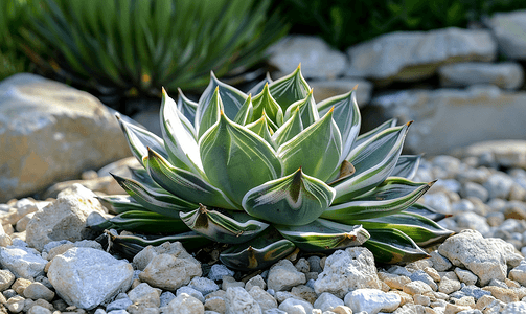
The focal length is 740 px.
<question>Straight-line distance, the gray stone @ 418,52 to the green succulent rosette @ 273,177? Answer in m. Leave out the unit.</question>
<answer>0.705</answer>
<question>how long is the thing, the green succulent rosette @ 273,177
Answer in m. Leave out the unit.</question>
<answer>0.287</answer>
<question>Work out how long the gray stone @ 418,52 is. Answer in m. Leave out the unit.</question>
<answer>0.254</answer>
<question>depth of the gray stone @ 418,52
Answer in m. Leave out the unit.</question>
<answer>1.286</answer>
